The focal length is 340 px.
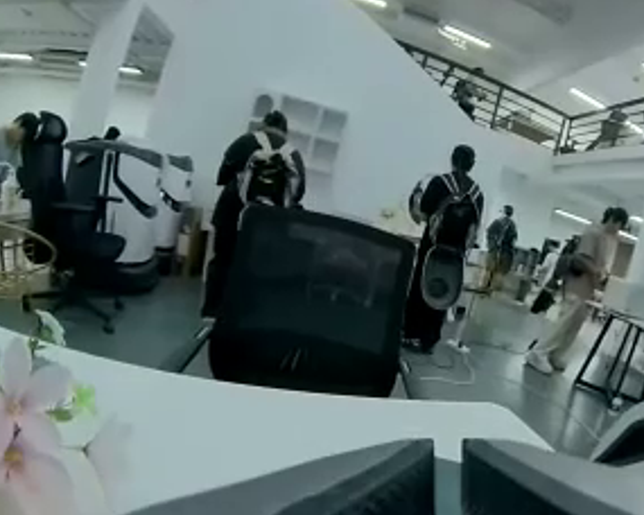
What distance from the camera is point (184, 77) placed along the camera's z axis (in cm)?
354.5

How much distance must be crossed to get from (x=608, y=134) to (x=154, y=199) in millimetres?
6179

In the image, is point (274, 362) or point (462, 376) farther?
point (462, 376)

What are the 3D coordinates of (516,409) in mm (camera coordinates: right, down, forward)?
(1217, 1031, 1848)

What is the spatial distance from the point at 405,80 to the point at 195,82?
223.1cm

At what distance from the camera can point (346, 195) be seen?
11.618ft

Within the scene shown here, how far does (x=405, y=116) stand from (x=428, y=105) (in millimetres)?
302

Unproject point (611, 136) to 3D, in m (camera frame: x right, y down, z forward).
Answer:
(4.465, -2.076, 3.951)

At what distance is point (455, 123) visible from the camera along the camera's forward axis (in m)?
3.496

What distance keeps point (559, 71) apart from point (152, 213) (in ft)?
23.788

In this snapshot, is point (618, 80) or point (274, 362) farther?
point (618, 80)

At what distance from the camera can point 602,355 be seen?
2794 mm

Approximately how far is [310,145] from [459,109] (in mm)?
1729

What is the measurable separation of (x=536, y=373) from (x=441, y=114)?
291.8 centimetres

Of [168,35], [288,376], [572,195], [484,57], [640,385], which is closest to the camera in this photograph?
[288,376]

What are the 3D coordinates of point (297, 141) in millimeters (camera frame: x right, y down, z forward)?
(-282, -1168, 3462)

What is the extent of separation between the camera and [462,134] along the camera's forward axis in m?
3.525

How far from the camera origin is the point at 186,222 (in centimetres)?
329.3

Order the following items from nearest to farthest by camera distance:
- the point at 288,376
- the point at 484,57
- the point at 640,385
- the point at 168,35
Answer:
1. the point at 288,376
2. the point at 640,385
3. the point at 168,35
4. the point at 484,57

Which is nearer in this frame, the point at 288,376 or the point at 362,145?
the point at 288,376

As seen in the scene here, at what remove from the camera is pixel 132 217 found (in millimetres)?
2555

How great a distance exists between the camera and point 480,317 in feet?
12.696

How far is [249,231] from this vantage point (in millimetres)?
951
